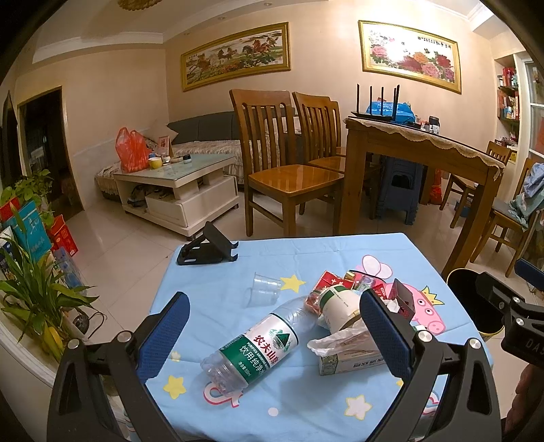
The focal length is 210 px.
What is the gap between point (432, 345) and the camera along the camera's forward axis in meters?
0.053

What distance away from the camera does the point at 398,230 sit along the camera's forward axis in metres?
1.360

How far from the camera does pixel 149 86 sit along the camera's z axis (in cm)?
228.5

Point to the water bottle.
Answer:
(253, 344)

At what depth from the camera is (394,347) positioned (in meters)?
0.066

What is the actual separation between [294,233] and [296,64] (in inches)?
83.60

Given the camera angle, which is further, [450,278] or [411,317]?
[450,278]

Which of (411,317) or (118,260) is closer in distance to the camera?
(411,317)

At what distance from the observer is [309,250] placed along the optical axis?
47.3 cm

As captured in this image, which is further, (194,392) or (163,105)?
(163,105)

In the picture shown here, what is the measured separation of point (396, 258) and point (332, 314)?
287 mm

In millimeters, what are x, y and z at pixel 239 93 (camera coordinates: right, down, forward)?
(-183, -744, 907)

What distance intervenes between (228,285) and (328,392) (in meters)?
0.264

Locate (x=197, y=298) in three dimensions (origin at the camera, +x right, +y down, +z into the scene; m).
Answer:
(-0.144, 0.120, 0.362)

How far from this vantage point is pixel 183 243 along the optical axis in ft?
4.233

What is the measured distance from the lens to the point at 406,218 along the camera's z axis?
1413 millimetres

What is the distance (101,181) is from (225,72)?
217.6cm

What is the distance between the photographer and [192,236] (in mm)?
1330
